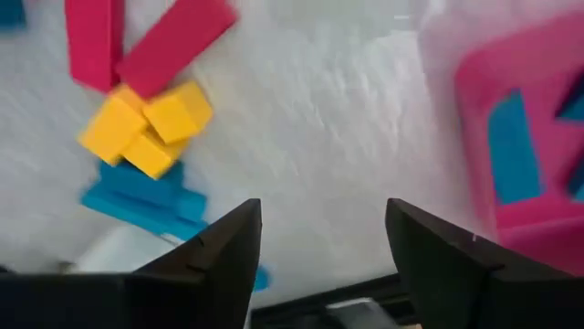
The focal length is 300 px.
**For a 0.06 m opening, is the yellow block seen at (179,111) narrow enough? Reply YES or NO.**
YES.

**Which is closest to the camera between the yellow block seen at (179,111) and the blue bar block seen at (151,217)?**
I'd say the yellow block.

